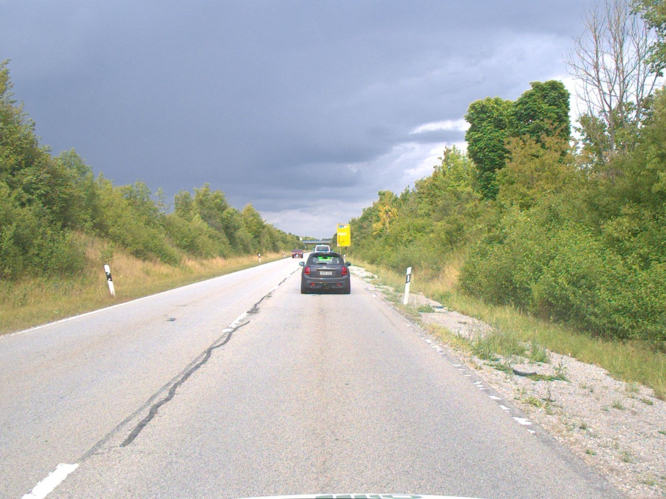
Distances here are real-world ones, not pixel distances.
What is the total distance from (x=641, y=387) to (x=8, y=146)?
25120 millimetres

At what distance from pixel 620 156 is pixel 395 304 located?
6.88 meters

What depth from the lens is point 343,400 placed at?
6.81 m

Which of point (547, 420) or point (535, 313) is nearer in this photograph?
point (547, 420)

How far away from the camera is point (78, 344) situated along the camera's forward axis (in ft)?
35.3

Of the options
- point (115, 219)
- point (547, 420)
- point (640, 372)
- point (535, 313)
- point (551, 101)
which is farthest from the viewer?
point (115, 219)

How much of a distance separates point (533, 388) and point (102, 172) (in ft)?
122

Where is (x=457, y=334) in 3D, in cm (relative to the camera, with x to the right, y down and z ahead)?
(234, 152, 1265)

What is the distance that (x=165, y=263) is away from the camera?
41.7 m

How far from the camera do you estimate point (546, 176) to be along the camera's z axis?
2578cm

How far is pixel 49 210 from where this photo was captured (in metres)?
26.0

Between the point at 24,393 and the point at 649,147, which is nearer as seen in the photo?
the point at 24,393

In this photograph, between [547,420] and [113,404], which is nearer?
[547,420]

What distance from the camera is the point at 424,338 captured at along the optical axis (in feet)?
38.1

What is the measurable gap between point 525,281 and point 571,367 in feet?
24.0

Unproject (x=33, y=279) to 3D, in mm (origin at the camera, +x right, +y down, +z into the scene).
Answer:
(-10031, 965, 22558)

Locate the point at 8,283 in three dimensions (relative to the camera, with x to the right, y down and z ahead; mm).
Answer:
(-9541, 963, 19737)

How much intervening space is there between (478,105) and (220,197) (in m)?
43.6

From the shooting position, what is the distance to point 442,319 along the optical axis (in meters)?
15.8

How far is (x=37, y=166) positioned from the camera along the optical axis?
1040 inches

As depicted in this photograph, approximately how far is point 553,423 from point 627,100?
15499 millimetres

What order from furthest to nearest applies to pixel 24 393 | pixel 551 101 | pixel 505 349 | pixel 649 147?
pixel 551 101
pixel 649 147
pixel 505 349
pixel 24 393

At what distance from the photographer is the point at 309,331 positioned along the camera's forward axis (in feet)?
41.2
